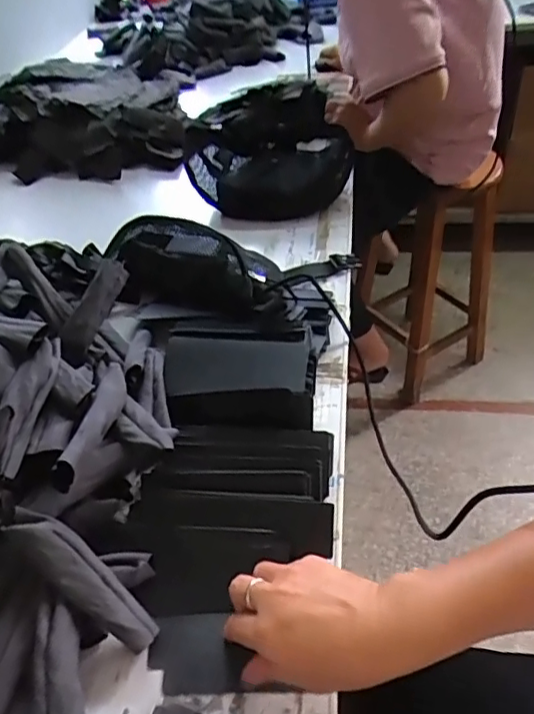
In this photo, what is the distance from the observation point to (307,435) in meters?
0.573

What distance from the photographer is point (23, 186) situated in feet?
3.556

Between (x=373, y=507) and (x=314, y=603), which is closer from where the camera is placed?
(x=314, y=603)

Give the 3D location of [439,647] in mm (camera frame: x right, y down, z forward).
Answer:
(108, 181, 365)

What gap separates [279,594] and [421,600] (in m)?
0.093

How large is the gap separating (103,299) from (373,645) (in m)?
0.436

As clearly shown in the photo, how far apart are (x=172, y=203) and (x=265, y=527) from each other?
2.201ft

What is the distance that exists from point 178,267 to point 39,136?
53.1 cm

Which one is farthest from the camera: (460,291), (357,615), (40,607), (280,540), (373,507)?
(460,291)

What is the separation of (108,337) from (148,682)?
39.1 centimetres

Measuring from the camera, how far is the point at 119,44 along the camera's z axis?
1.557m

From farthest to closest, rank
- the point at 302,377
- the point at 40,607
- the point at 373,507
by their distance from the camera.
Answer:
the point at 373,507 > the point at 302,377 > the point at 40,607

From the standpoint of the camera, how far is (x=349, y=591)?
39.0 cm

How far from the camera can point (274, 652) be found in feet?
1.241

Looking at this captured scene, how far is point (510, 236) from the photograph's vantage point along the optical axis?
2098 millimetres

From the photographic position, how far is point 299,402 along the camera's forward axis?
581 mm

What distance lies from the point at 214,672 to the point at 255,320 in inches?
13.75

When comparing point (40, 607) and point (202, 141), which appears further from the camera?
point (202, 141)

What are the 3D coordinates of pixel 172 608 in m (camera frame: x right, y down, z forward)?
(-0.077, 0.205, 0.474)

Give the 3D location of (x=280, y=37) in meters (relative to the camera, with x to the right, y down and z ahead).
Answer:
(0.034, -0.801, 1.454)

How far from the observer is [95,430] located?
1.616 feet

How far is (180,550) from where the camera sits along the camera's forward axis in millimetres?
495

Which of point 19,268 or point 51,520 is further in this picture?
point 19,268
